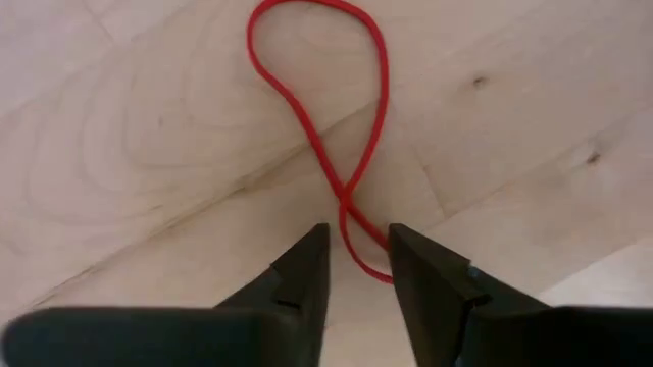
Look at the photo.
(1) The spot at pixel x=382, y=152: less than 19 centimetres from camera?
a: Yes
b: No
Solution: a
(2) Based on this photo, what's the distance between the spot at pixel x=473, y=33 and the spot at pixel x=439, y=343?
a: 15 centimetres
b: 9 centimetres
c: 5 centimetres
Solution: b
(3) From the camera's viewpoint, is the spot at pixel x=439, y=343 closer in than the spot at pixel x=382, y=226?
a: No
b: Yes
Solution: b
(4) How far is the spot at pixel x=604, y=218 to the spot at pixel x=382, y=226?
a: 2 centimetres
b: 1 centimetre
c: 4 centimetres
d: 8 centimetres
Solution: d
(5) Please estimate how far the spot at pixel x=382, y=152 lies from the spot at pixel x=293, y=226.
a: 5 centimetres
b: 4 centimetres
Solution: b
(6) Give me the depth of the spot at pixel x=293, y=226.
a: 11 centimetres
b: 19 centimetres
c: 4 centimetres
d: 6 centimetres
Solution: a
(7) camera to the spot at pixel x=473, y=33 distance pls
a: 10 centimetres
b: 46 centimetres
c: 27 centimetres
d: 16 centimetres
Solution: a
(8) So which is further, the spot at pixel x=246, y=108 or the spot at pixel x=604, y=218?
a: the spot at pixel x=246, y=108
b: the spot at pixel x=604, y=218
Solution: b
